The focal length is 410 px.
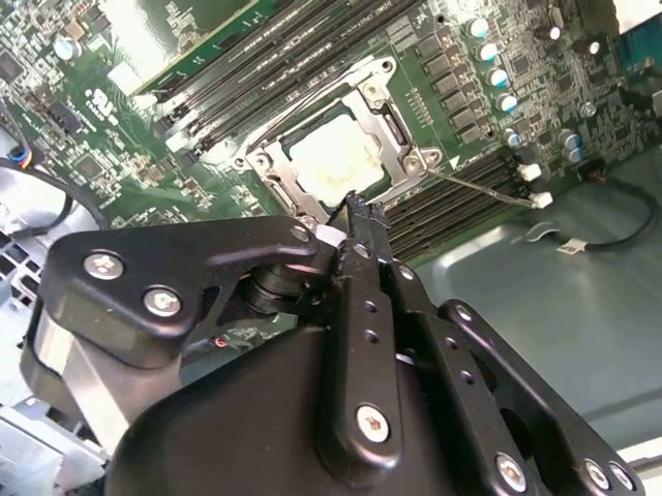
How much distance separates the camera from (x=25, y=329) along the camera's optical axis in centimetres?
18.8

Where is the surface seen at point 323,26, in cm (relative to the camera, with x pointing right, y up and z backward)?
(-0.3, 10.5, -19.4)

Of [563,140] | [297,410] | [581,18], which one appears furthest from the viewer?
[563,140]

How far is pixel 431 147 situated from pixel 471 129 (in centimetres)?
2.2

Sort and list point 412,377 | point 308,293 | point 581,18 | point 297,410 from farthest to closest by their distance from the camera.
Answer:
point 581,18, point 308,293, point 412,377, point 297,410

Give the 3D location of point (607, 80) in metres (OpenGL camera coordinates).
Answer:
(0.145, 0.086, -0.211)

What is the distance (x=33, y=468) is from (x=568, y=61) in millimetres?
377

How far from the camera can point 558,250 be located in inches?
8.67

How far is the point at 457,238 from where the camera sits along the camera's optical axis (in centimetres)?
25.8

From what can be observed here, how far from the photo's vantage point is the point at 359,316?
87 millimetres

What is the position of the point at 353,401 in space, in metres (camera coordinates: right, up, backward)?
(0.004, -0.024, -0.064)

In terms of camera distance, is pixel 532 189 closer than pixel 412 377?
No

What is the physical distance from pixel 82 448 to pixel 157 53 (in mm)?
226

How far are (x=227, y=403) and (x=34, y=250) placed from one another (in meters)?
0.275

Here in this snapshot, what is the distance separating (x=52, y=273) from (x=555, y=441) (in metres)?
0.100

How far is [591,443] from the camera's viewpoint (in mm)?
85

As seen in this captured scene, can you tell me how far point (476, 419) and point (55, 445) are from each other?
0.857ft

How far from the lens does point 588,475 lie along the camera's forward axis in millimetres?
75

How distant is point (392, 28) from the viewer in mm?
197

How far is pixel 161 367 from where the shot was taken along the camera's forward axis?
7.0 cm

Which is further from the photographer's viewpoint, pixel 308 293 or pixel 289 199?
pixel 289 199

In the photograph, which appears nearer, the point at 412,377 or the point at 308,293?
the point at 412,377

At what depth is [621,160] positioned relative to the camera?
23.3 centimetres
